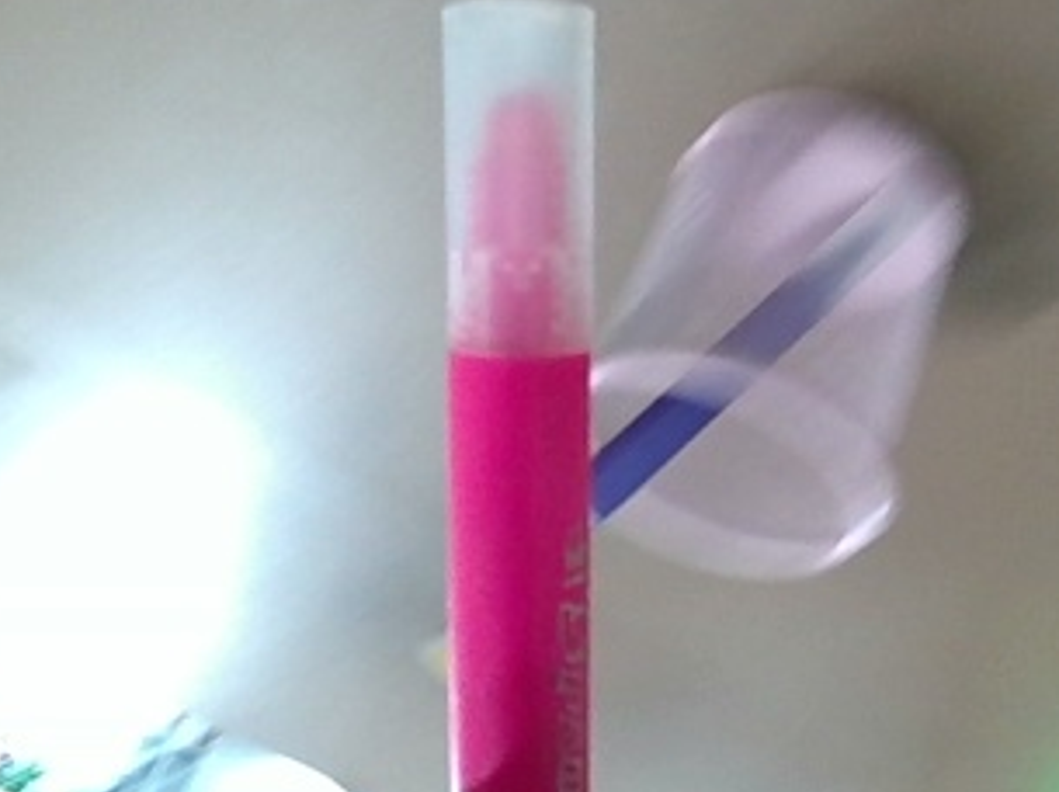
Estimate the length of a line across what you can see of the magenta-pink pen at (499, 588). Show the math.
Physical size ≈ 1.4 cm
Edge pixels: (449, 588), (588, 588)
Size in the image = 588 − 449 = 139 px
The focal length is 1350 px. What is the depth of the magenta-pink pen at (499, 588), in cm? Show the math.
Depth = focal length × physical size / size in the image = 1350 × 1.4 / 139 = 13.6 cm
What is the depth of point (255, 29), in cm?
42.1
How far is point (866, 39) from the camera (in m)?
0.337
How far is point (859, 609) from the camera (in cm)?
59.9
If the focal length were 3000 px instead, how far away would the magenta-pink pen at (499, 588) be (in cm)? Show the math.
Depth = focal length × physical size / size in the image = 3000 × 1.4 / 139 = 30.2 cm
